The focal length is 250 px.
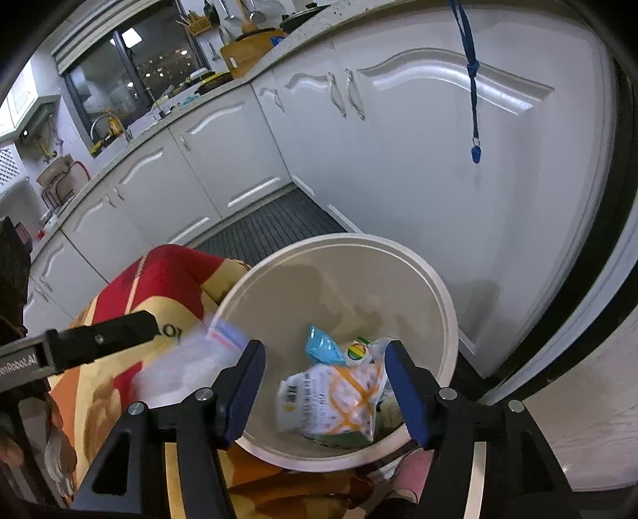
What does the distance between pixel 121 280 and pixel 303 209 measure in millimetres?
1000

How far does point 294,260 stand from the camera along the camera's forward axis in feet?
1.05

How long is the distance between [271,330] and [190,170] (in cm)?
114.0

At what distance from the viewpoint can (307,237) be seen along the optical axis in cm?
105.7

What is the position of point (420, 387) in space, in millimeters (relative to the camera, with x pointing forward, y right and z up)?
(80, 37, -39)

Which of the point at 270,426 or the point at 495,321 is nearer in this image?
the point at 270,426

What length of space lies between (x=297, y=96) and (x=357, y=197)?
1.185 ft

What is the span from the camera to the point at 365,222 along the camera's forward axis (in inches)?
27.37

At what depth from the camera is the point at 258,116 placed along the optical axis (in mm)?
1023

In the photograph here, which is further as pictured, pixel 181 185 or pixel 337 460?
pixel 181 185

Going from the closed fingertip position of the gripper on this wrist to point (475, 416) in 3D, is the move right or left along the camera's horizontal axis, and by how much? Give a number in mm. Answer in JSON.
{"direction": "right", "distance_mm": 49}

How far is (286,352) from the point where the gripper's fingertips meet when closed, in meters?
0.27

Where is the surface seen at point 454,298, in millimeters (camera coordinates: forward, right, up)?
(434, 262, -31)

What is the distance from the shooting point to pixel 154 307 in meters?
0.22

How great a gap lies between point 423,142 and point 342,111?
0.762 feet

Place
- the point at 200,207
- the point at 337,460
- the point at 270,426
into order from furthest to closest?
the point at 200,207 → the point at 270,426 → the point at 337,460

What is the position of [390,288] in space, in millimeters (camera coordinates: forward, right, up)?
(307, 89, -6)

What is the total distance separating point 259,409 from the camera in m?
0.27

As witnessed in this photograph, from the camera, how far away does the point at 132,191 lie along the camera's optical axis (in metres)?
0.95

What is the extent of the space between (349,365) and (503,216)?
0.34m

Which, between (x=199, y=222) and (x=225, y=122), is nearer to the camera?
(x=225, y=122)

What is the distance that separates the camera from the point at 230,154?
109.6 centimetres

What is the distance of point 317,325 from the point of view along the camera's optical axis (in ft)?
1.34

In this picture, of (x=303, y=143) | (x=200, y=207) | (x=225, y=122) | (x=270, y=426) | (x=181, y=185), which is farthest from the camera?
(x=200, y=207)

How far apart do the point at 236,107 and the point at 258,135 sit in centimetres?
20.2

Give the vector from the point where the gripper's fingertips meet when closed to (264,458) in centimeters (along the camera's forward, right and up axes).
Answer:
(3.0, -4.7, -10.6)

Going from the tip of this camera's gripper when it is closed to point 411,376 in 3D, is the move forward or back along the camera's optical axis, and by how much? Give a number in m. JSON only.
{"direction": "back", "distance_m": 0.042}
